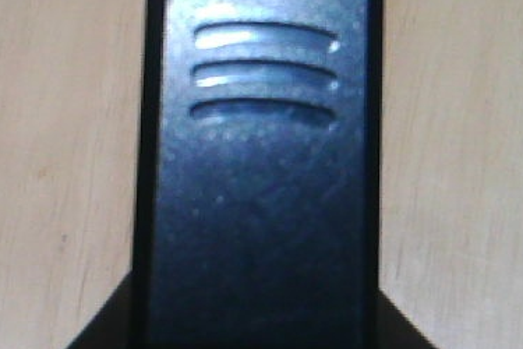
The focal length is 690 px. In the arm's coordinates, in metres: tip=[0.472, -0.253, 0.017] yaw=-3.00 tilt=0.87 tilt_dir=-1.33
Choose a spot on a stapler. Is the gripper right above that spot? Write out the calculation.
Stapler: at (260, 161)
Spot straight below the gripper: (248, 319)
Gap right in the picture ≈ 0.005 m
Gap up in the picture ≈ 0.006 m
Picture right, in the arm's axes = (cos(yaw), sin(yaw)) = (cos(-3.00), sin(-3.00)) = (-0.990, -0.141)
Picture up, in the arm's axes = (-sin(yaw), cos(yaw)) = (0.141, -0.990)
Move = gap right × picture right + gap up × picture up = 0.005 × (-0.990, -0.141) + 0.006 × (0.141, -0.990) = (-0.004, -0.007) m
New position = tip + move = (0.472, -0.253) + (-0.004, -0.007) = (0.468, -0.260) m
Distance to move = √((-0.004)² + (-0.007)²) = 0.008 m
Lined up (within 0.02 m)? 0.008 < 0.02, so yes
